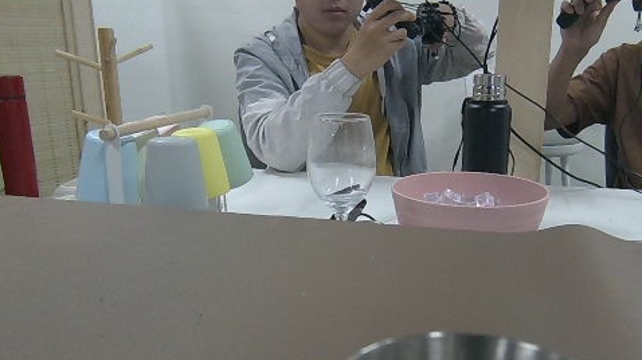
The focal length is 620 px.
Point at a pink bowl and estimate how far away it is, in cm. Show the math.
Position in the image: (523, 216)
Edges: (392, 196), (546, 205)
Apparent size = √((546 - 392)² + (205 - 196)²) = 154 px
Actual size ≈ 18.0 cm
Depth = focal length × actual size / apparent size = 620 × 18.0 / 154 = 72.5 cm
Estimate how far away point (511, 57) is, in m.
1.105
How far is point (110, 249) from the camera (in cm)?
52.7
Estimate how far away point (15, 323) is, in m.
0.391
